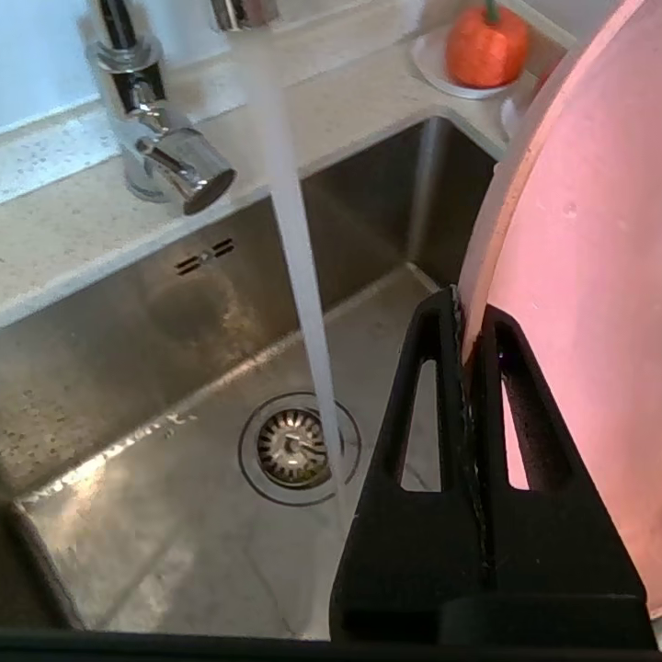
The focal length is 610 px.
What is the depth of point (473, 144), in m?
0.556
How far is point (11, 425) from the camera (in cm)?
47.8
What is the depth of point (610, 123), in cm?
14.4
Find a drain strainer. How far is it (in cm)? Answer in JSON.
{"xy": [283, 439], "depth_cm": 62.4}
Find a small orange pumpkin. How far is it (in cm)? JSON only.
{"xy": [487, 35], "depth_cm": 53.0}
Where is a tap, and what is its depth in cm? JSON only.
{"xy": [181, 173], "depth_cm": 38.3}
